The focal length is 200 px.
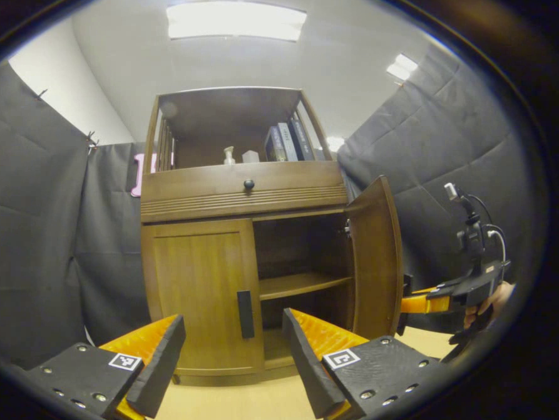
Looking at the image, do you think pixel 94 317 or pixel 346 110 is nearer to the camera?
pixel 94 317

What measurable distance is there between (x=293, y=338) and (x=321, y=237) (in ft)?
2.259

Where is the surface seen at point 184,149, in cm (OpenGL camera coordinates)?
(-50.8, 39.2, -97.7)

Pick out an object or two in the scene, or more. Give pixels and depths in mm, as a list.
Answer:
- shelf (301,283): 614 mm
- wooden shoe cabinet (240,192): 534 mm

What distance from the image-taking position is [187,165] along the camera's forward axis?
966 mm

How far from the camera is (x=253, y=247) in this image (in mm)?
502

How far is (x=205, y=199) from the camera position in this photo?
1.649 ft

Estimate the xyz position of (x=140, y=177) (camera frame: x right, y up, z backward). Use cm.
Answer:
(-90.3, 25.6, -107.5)

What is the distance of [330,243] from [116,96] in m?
3.231

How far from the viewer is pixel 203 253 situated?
1.522ft

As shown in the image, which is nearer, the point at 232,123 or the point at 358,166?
the point at 232,123

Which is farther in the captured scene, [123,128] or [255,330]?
[123,128]

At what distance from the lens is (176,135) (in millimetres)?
921

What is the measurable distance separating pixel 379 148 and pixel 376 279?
1076 millimetres

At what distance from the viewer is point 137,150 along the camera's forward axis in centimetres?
113.3

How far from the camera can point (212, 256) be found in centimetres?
46.9

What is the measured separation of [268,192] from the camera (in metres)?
0.552

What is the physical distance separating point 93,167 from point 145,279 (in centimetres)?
119.2
